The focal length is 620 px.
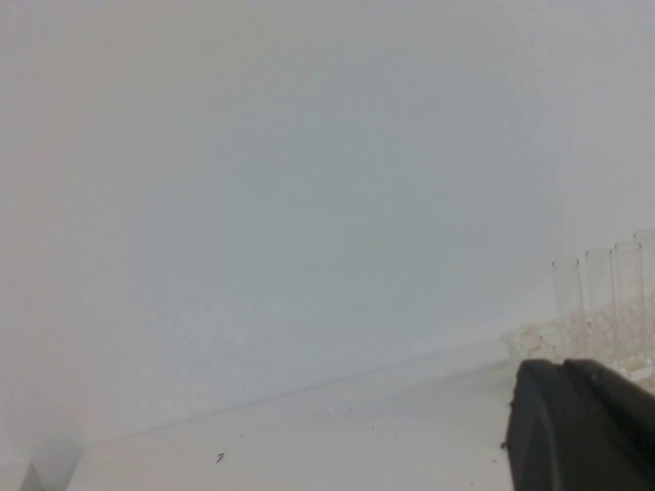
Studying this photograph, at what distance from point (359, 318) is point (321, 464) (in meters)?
0.157

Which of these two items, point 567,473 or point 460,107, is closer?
point 567,473

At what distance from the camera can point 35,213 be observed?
51.7 cm

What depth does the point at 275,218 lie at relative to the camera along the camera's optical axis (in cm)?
55.3

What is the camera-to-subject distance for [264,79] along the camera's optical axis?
51.9 centimetres

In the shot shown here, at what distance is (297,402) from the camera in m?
0.578

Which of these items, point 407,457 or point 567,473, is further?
point 407,457

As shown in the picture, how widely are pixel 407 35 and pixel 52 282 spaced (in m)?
0.368

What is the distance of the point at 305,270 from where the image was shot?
57.2cm

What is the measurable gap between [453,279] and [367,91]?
19.8 centimetres

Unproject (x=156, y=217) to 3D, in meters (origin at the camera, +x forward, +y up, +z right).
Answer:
(0.535, 0.028, -0.149)

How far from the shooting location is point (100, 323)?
552 millimetres

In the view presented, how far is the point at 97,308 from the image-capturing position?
0.548m

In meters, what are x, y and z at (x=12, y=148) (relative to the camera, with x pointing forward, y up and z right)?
(0.501, 0.081, -0.253)

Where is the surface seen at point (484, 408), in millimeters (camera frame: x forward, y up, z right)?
(497, -126, 123)

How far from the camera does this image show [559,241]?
61.1 centimetres

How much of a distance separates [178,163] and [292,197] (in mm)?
101

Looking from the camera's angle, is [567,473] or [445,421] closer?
[567,473]

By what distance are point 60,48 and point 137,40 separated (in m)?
0.058

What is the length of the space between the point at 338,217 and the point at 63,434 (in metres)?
0.321

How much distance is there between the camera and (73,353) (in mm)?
555
